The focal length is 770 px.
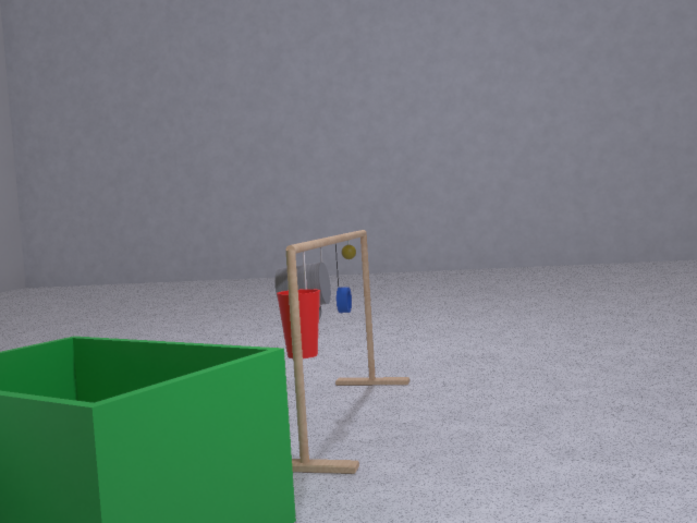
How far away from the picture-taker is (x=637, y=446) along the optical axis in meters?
1.196

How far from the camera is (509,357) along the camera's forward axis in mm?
1901

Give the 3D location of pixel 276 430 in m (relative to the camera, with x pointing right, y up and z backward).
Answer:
(-0.088, -0.206, -0.938)

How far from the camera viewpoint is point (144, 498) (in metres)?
0.753

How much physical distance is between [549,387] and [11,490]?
1.105 metres

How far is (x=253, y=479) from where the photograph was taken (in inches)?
35.37

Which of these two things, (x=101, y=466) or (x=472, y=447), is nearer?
(x=101, y=466)

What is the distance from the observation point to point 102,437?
0.710 meters

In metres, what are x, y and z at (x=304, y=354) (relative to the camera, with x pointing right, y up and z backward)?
(-0.067, -0.141, -1.164)

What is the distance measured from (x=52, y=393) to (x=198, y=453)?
1.317 feet

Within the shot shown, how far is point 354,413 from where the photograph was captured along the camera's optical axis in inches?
57.72

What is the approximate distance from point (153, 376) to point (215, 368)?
0.250 meters

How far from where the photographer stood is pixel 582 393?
152.3 cm

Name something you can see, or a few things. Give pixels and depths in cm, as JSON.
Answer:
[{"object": "cup", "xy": [305, 320], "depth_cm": 115.6}]

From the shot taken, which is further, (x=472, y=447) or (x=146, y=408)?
(x=472, y=447)

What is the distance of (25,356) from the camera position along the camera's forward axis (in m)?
1.076

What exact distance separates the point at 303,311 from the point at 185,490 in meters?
0.401
